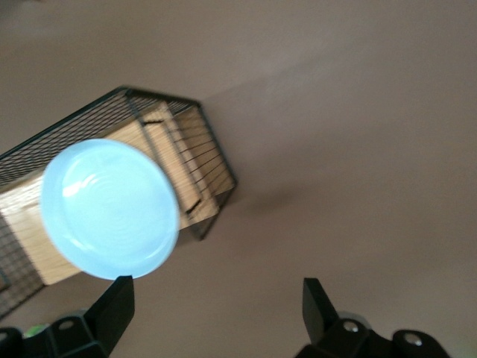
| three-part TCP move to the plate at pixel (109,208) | 130 millimeters left / 12 millimeters up / 152 millimeters forward. |
